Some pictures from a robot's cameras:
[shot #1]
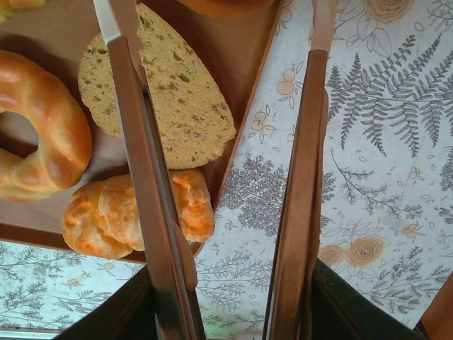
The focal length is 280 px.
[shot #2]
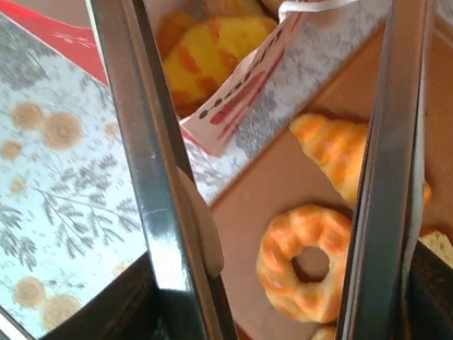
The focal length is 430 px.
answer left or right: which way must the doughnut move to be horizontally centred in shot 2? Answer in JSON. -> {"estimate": "left"}
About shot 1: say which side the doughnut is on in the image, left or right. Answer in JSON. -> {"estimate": "left"}
